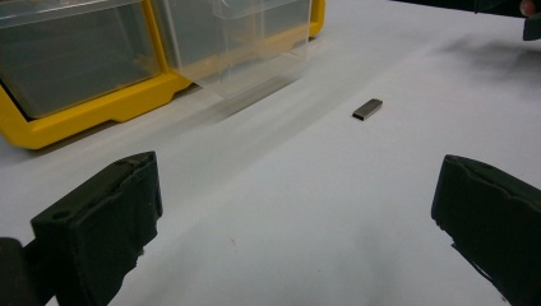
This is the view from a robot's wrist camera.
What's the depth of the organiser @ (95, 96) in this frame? That's 23.9 centimeters.
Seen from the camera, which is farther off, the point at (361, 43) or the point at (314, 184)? The point at (361, 43) is more distant.
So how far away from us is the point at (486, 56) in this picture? Close to 35.4 centimeters.
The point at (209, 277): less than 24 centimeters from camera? Yes.
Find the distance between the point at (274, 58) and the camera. Roughly 26.7 centimeters from the viewpoint.
